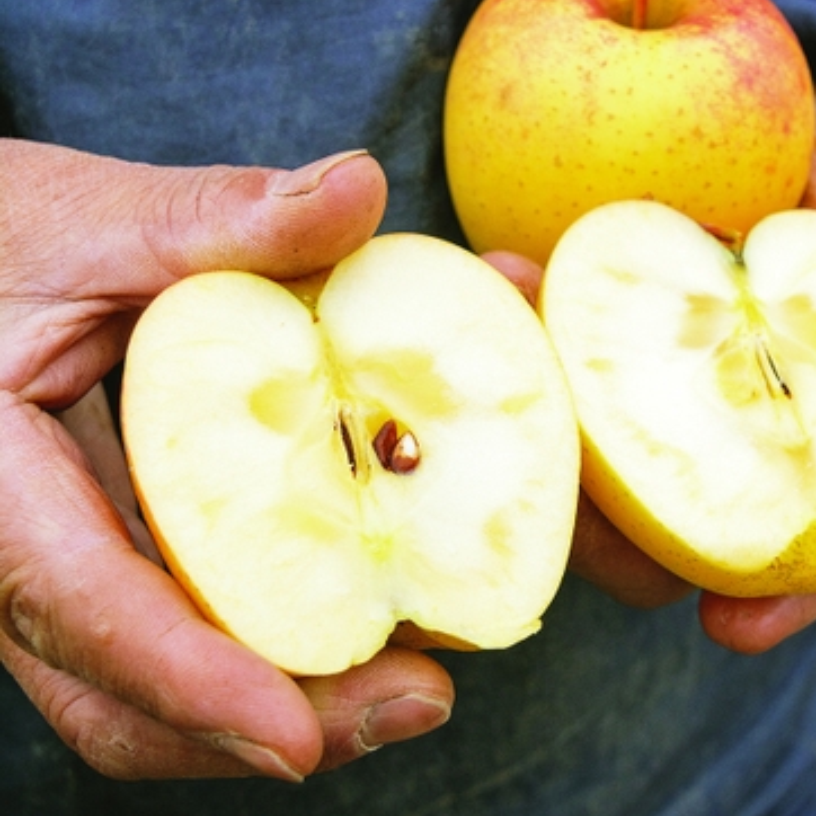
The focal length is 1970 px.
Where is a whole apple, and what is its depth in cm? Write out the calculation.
Pixel: (625, 93)
Endpoints: (445, 120), (805, 71)
Apparent size = sqrt((805 - 445)^2 + (120 - 71)^2) = 363 px
Real size: about 7.1 cm
Distance from the camera = focal length * real size / apparent size = 1970 * 7.1 / 363 = 38.5 cm
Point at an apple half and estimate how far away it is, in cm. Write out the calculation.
Pixel: (357, 454)
Endpoints: (122, 400), (573, 503)
Apparent size = sqrt((573 - 122)^2 + (503 - 400)^2) = 463 px
Real size: about 8.1 cm
Distance from the camera = focal length * real size / apparent size = 1970 * 8.1 / 463 = 34.5 cm
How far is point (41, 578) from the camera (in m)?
0.318
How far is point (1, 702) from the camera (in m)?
0.392
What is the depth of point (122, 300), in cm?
34.6
